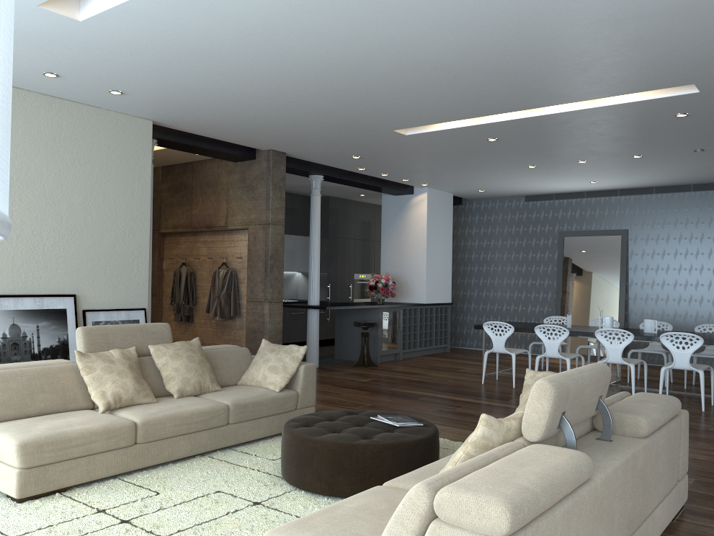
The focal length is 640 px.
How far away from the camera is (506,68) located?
16.4 feet

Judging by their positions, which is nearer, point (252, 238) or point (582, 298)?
point (252, 238)

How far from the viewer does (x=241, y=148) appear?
823cm

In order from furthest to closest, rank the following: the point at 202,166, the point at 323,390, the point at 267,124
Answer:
the point at 202,166, the point at 323,390, the point at 267,124

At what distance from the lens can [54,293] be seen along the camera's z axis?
6.00 metres

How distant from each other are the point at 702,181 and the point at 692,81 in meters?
5.60

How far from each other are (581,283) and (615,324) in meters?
2.17

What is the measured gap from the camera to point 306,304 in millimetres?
9937

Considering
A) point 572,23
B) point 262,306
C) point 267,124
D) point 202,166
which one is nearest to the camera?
point 572,23

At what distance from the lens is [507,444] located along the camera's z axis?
2.51m

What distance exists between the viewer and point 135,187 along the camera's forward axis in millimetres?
6684

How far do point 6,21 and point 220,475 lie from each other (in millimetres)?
4055

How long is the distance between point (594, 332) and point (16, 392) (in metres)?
6.44

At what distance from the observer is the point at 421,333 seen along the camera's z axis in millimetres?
11392

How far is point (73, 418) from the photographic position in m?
4.14

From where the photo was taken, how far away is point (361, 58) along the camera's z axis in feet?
15.8

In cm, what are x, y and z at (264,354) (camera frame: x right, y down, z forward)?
(-82, 76, 564)

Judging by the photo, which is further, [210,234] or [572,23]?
[210,234]

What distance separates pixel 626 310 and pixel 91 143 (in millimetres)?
8835

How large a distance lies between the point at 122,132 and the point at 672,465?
5.72 metres

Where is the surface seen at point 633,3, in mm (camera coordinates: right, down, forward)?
(1641, -1567, 3795)

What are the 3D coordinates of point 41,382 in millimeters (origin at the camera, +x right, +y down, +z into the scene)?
(-2124, 769, 4297)

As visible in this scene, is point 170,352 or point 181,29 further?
point 170,352
